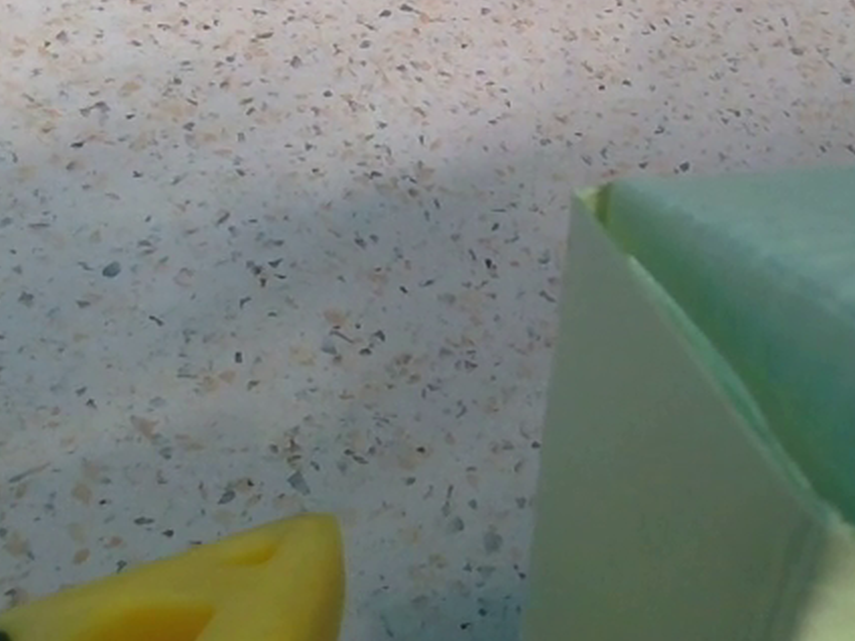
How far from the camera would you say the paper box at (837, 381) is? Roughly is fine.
0.05 m
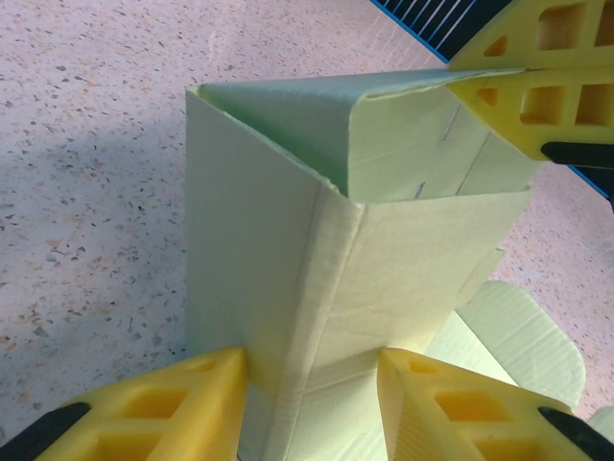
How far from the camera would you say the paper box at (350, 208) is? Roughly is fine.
0.06 m
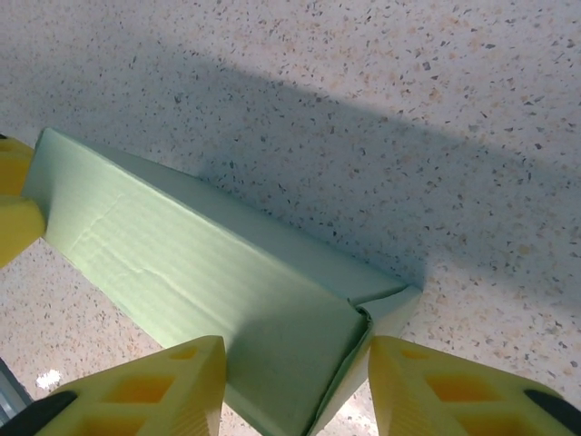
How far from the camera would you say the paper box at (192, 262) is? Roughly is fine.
0.11 m
